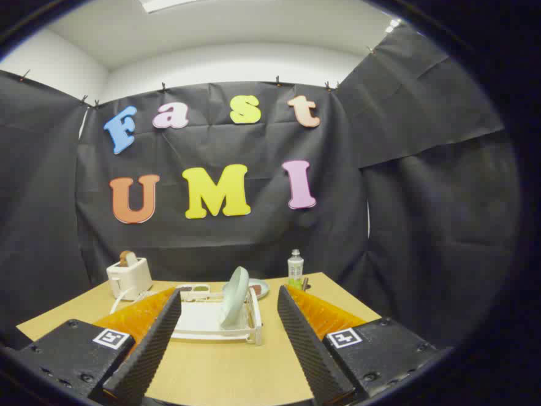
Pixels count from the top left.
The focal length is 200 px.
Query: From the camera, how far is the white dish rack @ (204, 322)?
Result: Estimated at 46.6 cm.
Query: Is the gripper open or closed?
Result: The gripper is open.
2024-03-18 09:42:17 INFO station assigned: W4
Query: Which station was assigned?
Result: Station W4
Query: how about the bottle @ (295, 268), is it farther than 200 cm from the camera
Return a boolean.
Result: False
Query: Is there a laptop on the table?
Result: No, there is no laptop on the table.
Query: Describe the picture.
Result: An open gripper faces a wooden table with a white toaster, a rack holding a plate, and a clear bottle, in front of black curtains with colorful letters spelling "Fast UMI".
